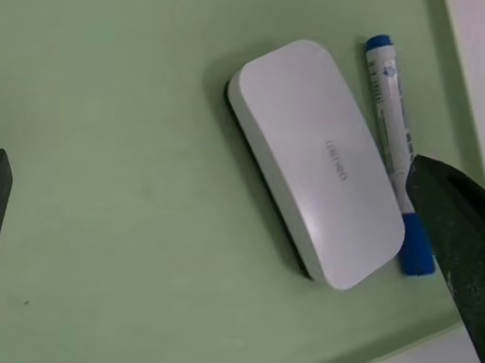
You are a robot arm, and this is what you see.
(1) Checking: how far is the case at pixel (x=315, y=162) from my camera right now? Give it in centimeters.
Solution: 27.1 cm
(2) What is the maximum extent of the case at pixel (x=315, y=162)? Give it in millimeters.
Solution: 129 mm
